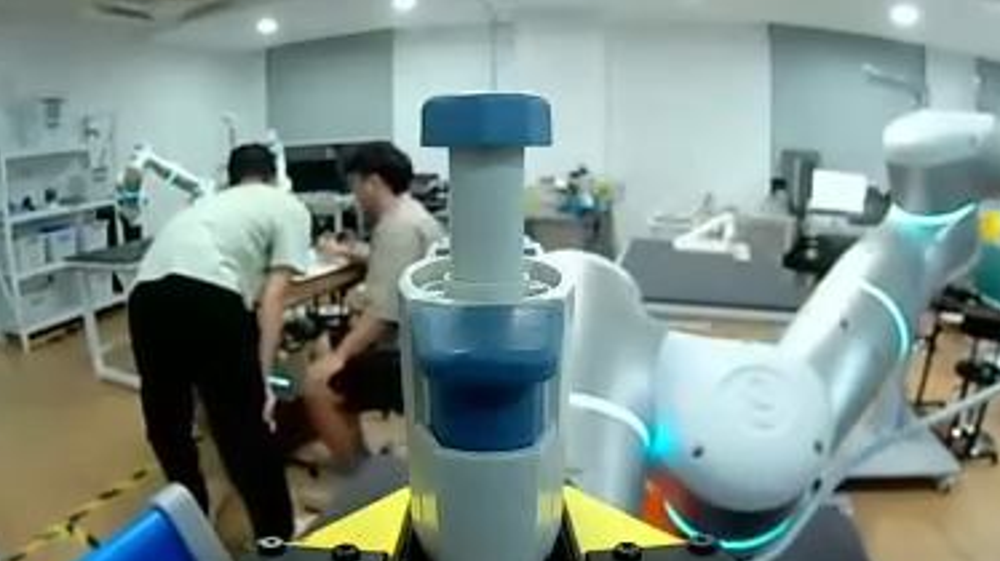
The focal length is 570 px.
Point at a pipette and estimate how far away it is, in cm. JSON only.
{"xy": [487, 495], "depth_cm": 10.2}
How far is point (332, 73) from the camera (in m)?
5.66
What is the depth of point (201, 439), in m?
2.29
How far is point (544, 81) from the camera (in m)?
5.01
